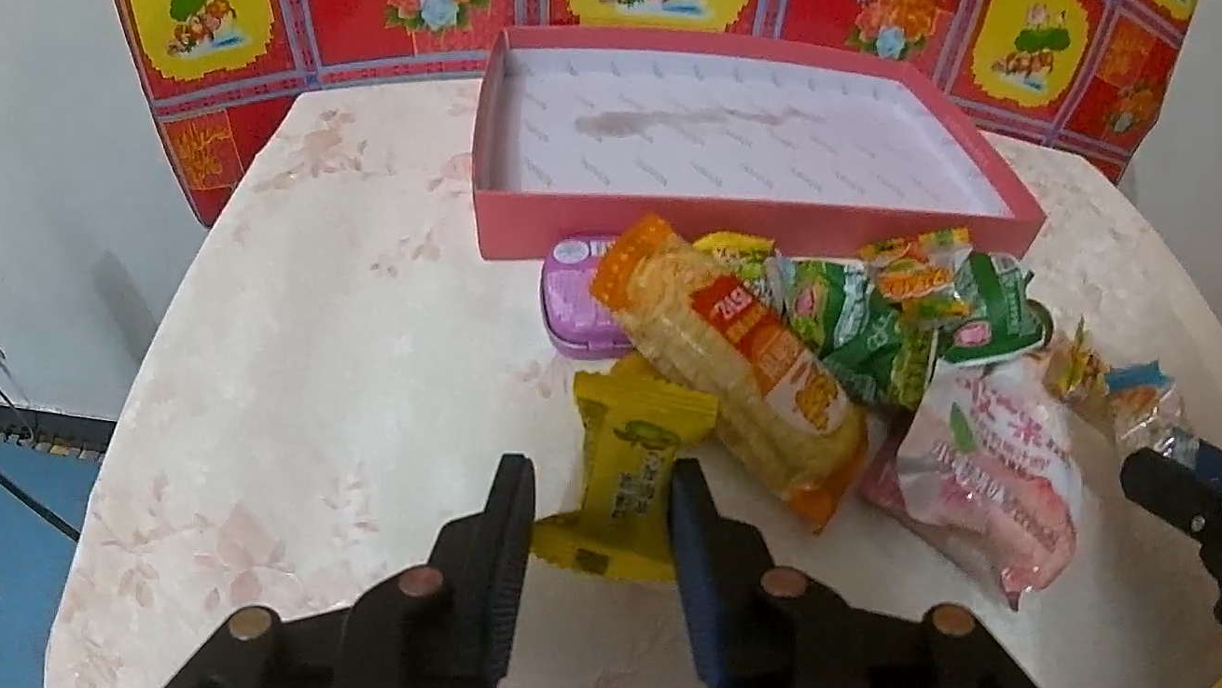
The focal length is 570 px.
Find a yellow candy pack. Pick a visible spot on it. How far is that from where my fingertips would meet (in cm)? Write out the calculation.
Where the fingertips would meet: at (593, 472), depth ≈ 13.1 cm
Yellow candy pack: at (641, 423), depth ≈ 11.9 cm
Forward = object depth - fingertip depth = 11.9 - 13.1 = -1.2 cm
Right of the fingertips ≈ 1.0 cm
Down from the fingertips ≈ -1.4 cm
Total distance = sqrt(forward^2 + right^2 + down^2) = sqrt((-1.2)^2 + 1.0^2 + (-1.4)^2) = 2.1 cm
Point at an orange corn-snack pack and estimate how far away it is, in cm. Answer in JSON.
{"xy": [708, 334], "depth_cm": 15.6}
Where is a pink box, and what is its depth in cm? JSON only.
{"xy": [816, 149], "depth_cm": 29.4}
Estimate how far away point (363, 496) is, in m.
0.157
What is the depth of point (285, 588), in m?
0.134
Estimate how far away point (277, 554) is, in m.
0.140
